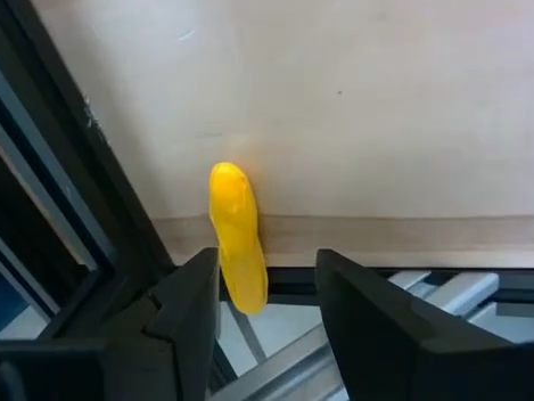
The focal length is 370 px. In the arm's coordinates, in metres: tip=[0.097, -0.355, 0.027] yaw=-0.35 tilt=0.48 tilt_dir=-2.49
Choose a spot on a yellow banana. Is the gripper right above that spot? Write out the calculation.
Yellow banana: pixel (239, 237)
Going straight down, the gripper lands at: (280, 218)
Offset right in the picture ≈ -0.012 m
Offset up in the picture ≈ -0.003 m
Picture right, in the arm's axes = (cos(yaw), sin(yaw)) = (cos(-0.35), sin(-0.35)) = (0.939, -0.343)
Picture up, in the arm's axes = (-sin(yaw), cos(yaw)) = (0.343, 0.939)
Move = offset right · picture right + offset up · picture up = -0.012 · (0.939, -0.343) + (-0.003) · (0.343, 0.939) = (-0.012, 0.001) m
Goal = tip + move = (0.097, -0.355) + (-0.012, 0.001) = (0.085, -0.354) m
Distance to move = √((-0.012)² + 0.001²) = 0.012 m
Lined up (within 0.02 m)? 0.012 < 0.02, so yes
